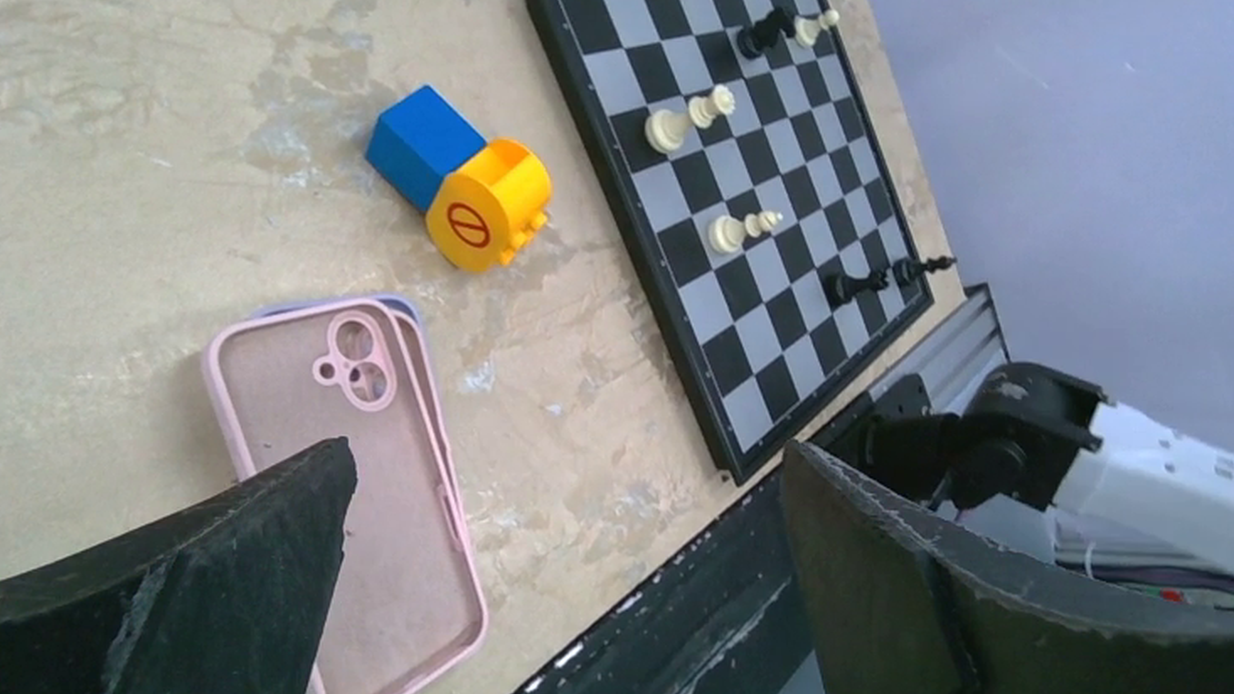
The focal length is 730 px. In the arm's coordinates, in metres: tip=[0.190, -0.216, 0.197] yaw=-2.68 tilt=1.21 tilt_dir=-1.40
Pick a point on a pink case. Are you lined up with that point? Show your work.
Pink case: at (408, 613)
Spot straight below the gripper: (290, 493)
Gap right in the picture ~ 0.047 m
Gap up in the picture ~ -0.046 m
Picture right, in the arm's axes = (cos(yaw), sin(yaw)) = (cos(-2.68), sin(-2.68)) = (-0.895, -0.445)
Picture up, in the arm's axes = (-sin(yaw), cos(yaw)) = (0.445, -0.895)
Move = gap right * picture right + gap up * picture up = 0.047 * (-0.895, -0.445) + (-0.046) * (0.445, -0.895) = (-0.063, 0.020) m
Target = tip + move = (0.190, -0.216) + (-0.063, 0.020) = (0.127, -0.196) m
Distance to move = sqrt((-0.063)**2 + 0.020**2) = 0.066 m
Lined up (within 0.02 m)? 0.066 >= 0.02, so no
